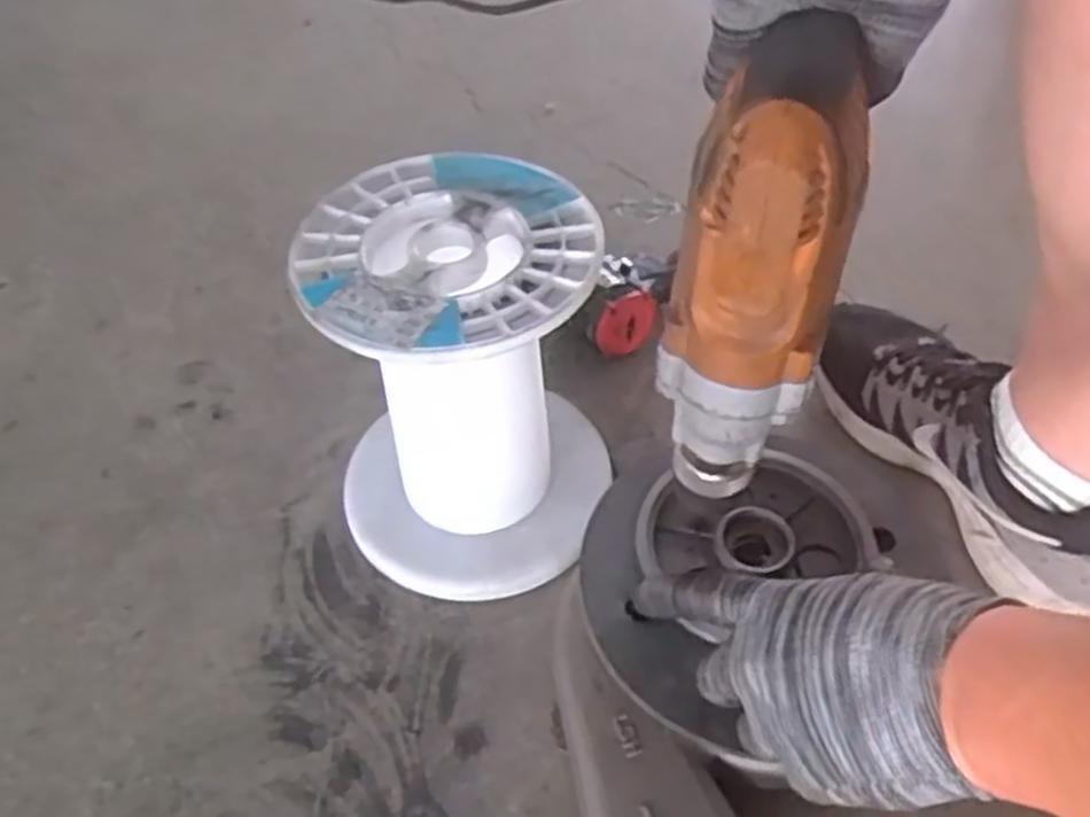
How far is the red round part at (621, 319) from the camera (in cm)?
72.7
